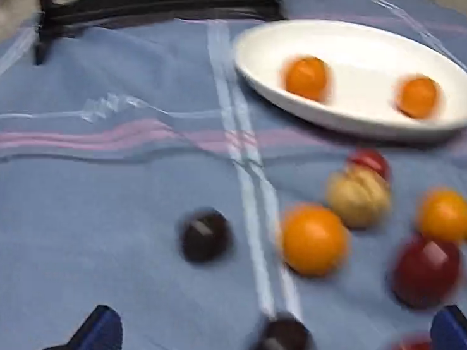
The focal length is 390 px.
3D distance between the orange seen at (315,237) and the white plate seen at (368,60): 31.5 centimeters
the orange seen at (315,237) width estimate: 3.5 centimeters
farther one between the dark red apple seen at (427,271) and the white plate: the white plate
